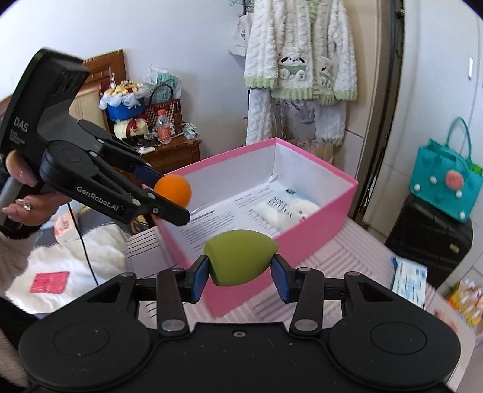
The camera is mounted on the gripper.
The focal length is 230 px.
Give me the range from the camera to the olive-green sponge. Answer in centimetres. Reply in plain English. That's 13.9 cm.
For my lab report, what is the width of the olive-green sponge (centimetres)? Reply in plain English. Around 4.7 cm, I'd say.
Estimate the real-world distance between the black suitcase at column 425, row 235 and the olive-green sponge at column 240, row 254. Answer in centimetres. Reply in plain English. The distance is about 87.8 cm.
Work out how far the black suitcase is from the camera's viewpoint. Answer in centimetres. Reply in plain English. 64.2 cm from the camera.
